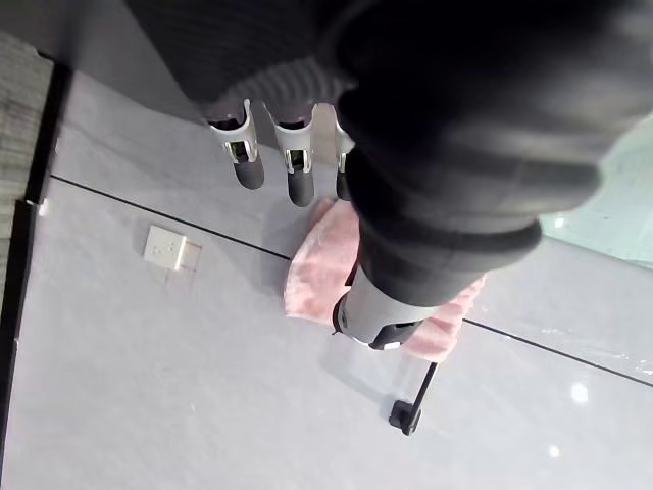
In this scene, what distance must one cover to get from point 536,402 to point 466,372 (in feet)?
0.52

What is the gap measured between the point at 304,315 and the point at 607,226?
0.62 m

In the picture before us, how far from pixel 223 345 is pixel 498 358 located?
60.2 cm

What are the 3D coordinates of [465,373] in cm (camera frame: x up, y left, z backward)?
(-24.7, -28.0, -65.1)

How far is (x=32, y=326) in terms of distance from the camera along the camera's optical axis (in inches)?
29.47

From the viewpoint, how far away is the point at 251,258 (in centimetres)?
67.8

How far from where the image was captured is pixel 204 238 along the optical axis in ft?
2.25

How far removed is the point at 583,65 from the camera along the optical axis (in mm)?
63

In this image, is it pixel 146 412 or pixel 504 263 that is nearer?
pixel 504 263

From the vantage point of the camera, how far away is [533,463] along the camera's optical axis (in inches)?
25.76

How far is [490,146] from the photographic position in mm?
56

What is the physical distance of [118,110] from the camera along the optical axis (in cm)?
68.7

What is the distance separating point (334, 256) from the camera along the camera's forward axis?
1.807 feet

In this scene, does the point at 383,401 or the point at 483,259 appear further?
the point at 383,401

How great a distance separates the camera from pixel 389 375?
0.67 m

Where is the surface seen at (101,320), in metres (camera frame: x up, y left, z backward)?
(-0.150, 0.557, -0.728)

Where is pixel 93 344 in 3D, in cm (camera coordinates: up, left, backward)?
(-21.1, 58.3, -73.5)

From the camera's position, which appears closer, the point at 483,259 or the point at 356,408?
the point at 483,259

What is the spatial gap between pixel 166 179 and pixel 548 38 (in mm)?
767

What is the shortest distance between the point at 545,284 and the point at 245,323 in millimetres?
644

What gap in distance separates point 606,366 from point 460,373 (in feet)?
0.96
